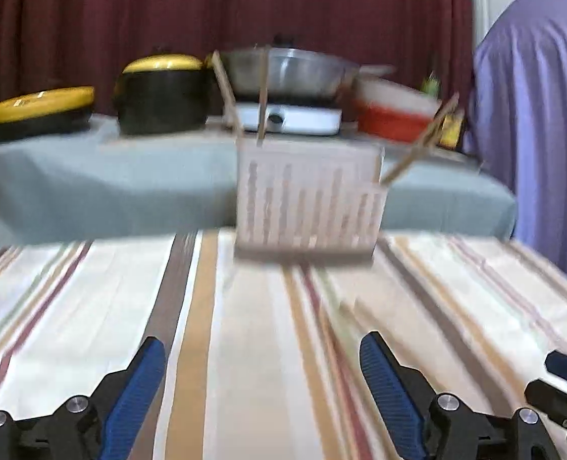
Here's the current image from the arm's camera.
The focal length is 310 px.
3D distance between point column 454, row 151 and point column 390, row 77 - 44.6 cm.
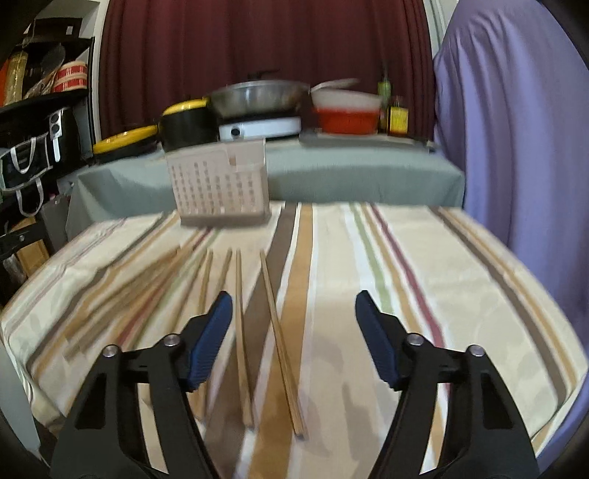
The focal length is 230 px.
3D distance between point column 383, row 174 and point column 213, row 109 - 49.4 cm.
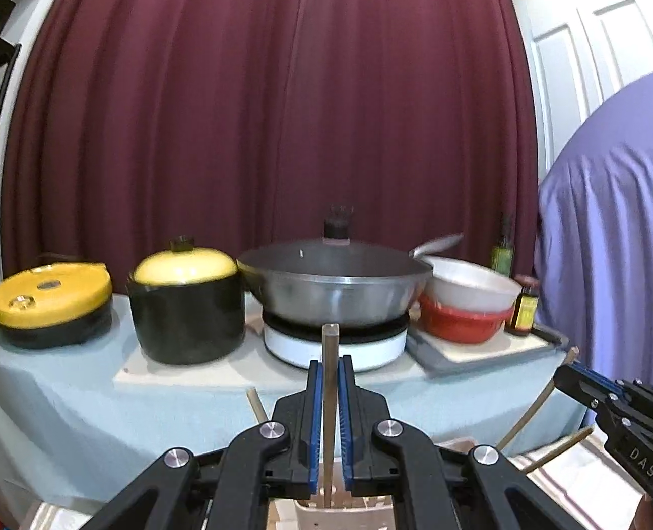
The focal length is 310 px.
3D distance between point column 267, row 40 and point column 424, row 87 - 49.6 cm.
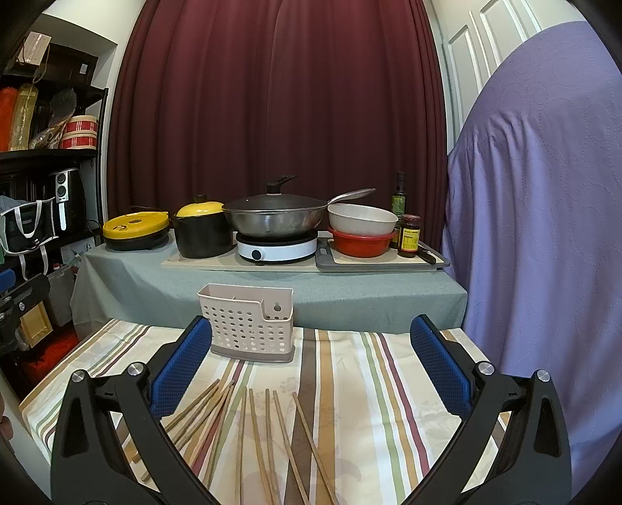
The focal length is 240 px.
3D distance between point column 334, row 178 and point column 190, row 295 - 76.8 cm.
